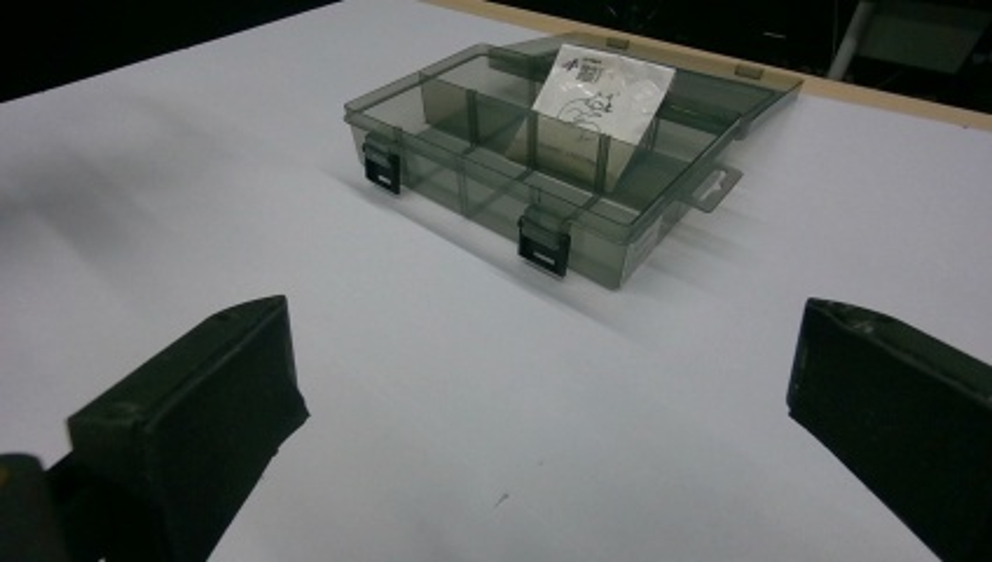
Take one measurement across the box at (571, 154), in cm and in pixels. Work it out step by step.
Physical size ~ 21.9 cm
Edges: (346, 108), (731, 187)
Size in pixels = sqrt((731 - 346)**2 + (187 - 108)**2) = 393 px
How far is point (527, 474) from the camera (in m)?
0.18
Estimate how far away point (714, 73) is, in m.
0.40
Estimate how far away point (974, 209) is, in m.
0.28
